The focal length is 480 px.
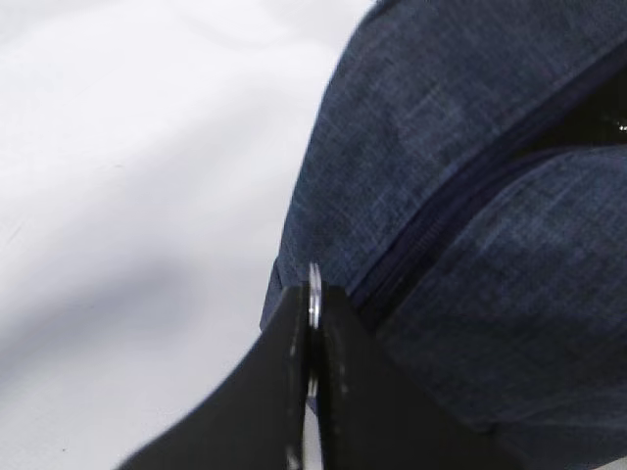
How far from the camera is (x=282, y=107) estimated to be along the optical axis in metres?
0.45

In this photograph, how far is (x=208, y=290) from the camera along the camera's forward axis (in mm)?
302

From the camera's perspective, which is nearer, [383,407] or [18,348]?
[383,407]

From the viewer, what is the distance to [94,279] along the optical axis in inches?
12.03

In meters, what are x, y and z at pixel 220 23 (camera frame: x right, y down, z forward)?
(-0.114, -0.233, 0.583)

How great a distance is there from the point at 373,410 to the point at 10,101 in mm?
499

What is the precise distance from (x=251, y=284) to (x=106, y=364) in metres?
0.09

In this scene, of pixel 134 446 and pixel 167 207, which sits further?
pixel 167 207

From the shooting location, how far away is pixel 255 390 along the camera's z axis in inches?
2.92

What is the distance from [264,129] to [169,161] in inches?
3.42

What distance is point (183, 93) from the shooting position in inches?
18.37

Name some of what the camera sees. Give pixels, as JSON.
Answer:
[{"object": "zipper", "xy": [440, 221]}]

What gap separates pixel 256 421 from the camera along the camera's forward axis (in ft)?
0.21

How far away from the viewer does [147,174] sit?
37.9cm

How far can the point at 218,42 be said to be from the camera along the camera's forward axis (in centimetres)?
54.6

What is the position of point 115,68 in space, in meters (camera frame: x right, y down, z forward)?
(-0.206, -0.153, 0.498)

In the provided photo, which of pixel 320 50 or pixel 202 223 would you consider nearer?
pixel 202 223
